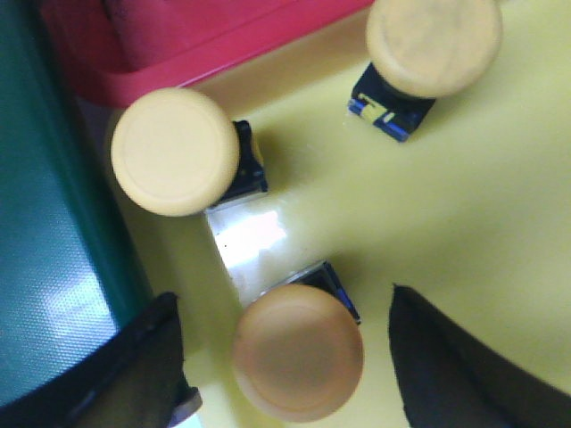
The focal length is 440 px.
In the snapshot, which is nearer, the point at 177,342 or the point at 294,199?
the point at 177,342

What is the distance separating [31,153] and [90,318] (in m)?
0.056

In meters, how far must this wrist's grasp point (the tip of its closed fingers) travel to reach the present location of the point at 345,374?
0.021

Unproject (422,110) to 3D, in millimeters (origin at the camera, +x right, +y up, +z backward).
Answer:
(53, 35, -166)

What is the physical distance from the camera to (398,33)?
12.8cm

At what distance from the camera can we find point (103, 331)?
13.8 centimetres

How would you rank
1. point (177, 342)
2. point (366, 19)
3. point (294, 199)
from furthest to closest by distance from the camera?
point (294, 199)
point (366, 19)
point (177, 342)

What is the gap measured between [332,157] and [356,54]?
1.84 inches

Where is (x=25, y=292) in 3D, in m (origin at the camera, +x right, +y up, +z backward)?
(-0.081, -0.028, -0.140)

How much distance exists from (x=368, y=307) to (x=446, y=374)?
0.391 feet

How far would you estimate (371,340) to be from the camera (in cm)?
19.8

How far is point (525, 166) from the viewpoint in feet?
0.645

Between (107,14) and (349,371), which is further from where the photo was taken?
(107,14)

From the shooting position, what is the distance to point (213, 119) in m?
0.130

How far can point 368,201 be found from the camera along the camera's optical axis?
20.1cm

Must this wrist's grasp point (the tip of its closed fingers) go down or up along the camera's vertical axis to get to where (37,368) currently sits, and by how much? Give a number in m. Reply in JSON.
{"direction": "down", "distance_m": 0.020}

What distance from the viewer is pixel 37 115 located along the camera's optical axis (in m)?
0.144

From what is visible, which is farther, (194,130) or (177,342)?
(194,130)

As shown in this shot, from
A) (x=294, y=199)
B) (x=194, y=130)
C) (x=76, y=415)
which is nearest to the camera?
(x=76, y=415)

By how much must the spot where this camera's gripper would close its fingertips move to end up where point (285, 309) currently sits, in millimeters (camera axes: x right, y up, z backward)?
(-2, 2, -8)

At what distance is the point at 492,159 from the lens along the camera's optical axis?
7.79 inches

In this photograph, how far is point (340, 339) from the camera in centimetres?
12.2

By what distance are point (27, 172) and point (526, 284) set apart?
201mm

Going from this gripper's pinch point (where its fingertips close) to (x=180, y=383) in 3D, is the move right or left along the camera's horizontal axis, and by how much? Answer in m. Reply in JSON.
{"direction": "left", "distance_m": 0.034}

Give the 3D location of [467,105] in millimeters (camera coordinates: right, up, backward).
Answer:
(83, 44, -200)

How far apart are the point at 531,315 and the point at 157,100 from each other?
6.95 inches

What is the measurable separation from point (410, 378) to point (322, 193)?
11.2 cm
